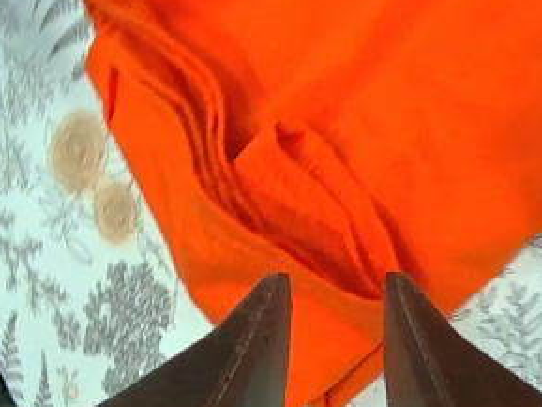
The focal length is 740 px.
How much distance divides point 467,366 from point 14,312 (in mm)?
340

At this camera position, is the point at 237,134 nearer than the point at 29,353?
Yes

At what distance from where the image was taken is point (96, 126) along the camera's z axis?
1.204ft

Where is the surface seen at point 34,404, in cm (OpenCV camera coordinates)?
(-11.7, 10.0, 38.1)

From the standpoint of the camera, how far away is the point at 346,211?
0.260 metres

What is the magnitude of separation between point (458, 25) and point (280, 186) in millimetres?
84

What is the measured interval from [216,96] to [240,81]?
0.021 metres

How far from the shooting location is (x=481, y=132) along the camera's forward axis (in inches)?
9.62

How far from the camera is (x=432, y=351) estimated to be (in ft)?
0.325

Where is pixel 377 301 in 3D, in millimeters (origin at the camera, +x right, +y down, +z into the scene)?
(37, 33, 251)

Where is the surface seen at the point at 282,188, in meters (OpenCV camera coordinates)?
(0.004, -0.005, 0.263)

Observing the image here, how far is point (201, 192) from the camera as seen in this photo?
270mm

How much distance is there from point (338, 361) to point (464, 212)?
2.75 inches

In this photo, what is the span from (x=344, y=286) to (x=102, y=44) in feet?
0.535

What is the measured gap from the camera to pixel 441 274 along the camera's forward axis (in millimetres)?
249

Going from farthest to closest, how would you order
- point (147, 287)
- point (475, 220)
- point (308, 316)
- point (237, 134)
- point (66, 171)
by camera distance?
point (66, 171) → point (147, 287) → point (237, 134) → point (308, 316) → point (475, 220)

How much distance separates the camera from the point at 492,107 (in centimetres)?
24.2

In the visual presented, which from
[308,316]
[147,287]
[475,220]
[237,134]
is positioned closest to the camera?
[475,220]

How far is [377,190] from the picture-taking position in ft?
0.845

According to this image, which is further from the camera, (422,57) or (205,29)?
(205,29)

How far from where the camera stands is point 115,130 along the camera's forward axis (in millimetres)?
338

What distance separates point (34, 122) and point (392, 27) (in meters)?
0.211

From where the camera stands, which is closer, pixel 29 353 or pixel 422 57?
pixel 422 57
